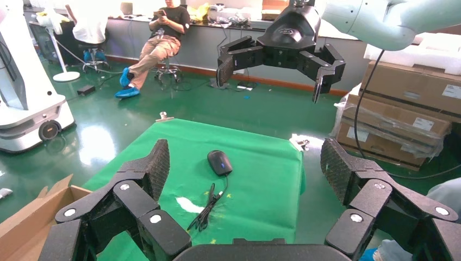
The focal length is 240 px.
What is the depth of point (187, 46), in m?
3.236
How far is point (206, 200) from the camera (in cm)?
65.5
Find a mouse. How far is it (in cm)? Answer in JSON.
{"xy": [219, 162], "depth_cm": 75.7}
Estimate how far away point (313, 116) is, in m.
2.541
